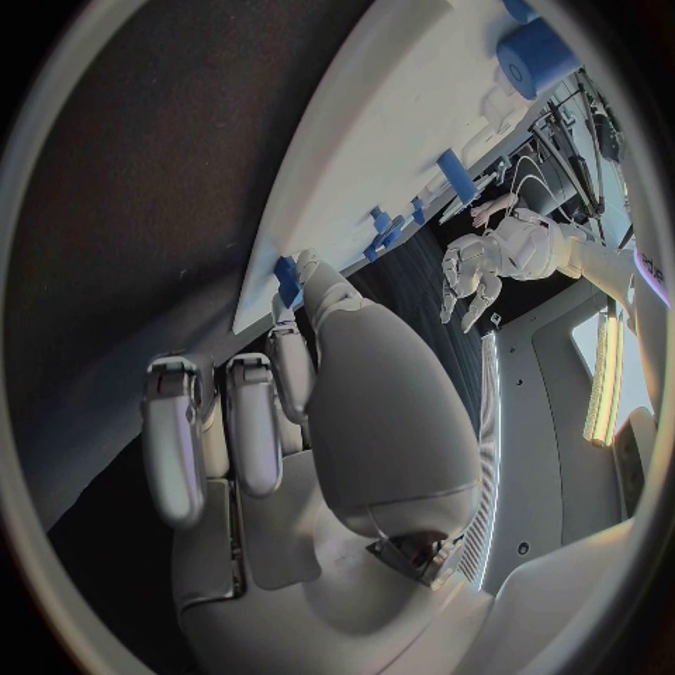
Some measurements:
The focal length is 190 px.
> Please give distance of the spot at pixel (x=243, y=273) from the spot at pixel (x=287, y=234). (Unit: millimeters)
Close to 50mm.
> Please give distance of the spot at pixel (x=485, y=318) from the spot at pixel (x=291, y=145). (Unit: millimeters)
Close to 3199mm.
> Please give distance of the spot at pixel (x=438, y=305) from the spot at pixel (x=273, y=263). (Unit: millimeters)
Close to 1641mm.
> Does the spot at pixel (x=438, y=305) fall at a range of less than 3000mm from the camera?
yes
